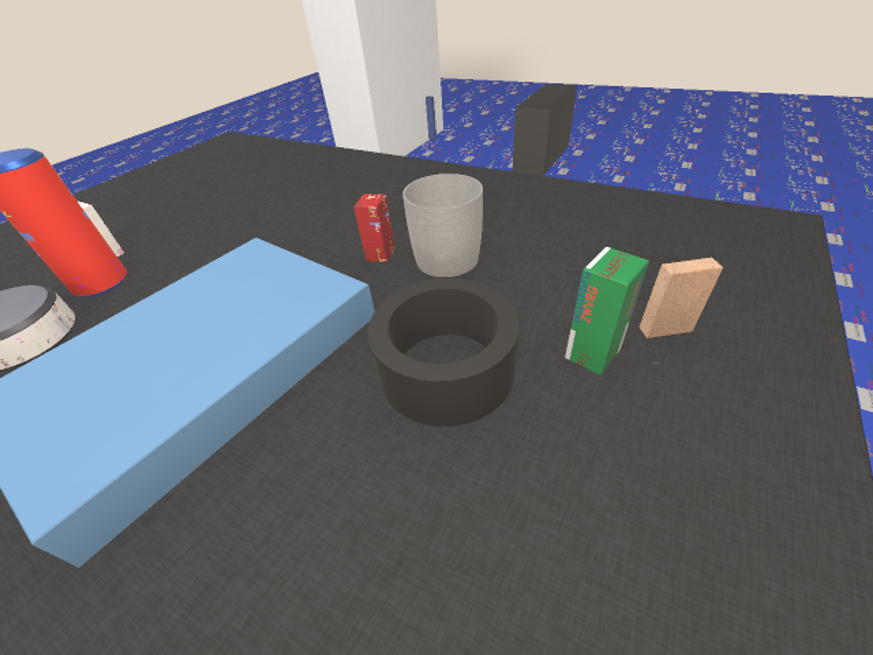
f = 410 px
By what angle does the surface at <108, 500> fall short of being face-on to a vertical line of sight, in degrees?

90

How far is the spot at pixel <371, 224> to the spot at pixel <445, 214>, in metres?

0.086

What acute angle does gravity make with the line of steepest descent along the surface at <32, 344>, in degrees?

0

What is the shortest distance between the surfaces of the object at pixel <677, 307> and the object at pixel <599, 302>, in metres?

0.027

